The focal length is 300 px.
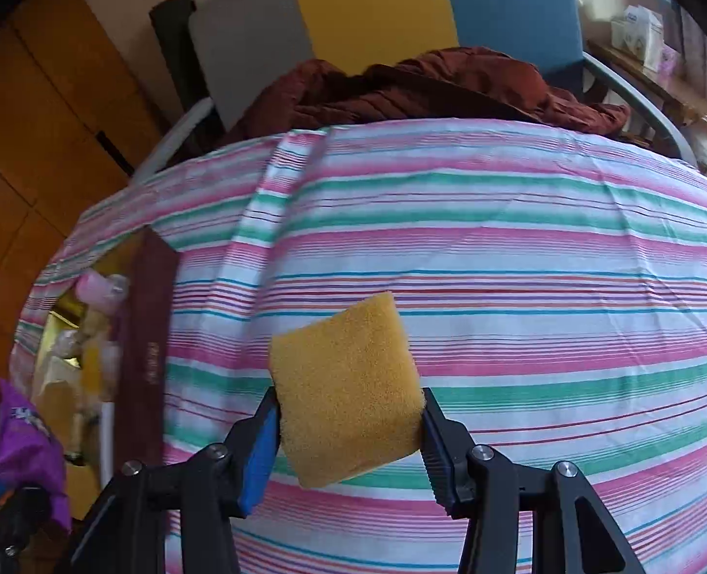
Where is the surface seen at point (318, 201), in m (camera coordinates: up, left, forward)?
(0.077, 0.031, 0.260)

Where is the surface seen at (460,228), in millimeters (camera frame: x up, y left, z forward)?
(45, -79, 212)

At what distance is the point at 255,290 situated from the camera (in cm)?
23.8

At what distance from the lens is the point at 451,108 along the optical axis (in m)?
0.345

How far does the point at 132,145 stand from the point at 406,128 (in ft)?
4.034

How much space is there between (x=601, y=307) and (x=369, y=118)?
14.55 inches

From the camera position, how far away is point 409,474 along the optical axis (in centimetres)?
13.4

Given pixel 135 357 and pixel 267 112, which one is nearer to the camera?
pixel 135 357

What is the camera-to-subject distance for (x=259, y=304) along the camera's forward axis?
222 millimetres

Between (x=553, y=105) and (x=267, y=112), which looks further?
(x=267, y=112)

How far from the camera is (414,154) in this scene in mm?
270

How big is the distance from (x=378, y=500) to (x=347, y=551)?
0.037m

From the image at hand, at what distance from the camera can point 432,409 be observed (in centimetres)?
9.8

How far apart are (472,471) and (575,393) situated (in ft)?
0.387

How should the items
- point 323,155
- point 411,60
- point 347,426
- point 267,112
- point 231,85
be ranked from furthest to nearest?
point 231,85
point 267,112
point 411,60
point 323,155
point 347,426

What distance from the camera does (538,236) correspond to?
19.4 centimetres

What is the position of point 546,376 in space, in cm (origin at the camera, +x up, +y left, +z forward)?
(-5.0, -11.4, 14.4)

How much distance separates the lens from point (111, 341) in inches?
8.43

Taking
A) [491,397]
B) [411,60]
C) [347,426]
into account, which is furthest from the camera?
[411,60]

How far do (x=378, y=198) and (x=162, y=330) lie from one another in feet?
0.709

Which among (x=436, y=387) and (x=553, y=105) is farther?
(x=553, y=105)

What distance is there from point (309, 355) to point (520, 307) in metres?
0.137

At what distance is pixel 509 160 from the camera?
0.792 ft
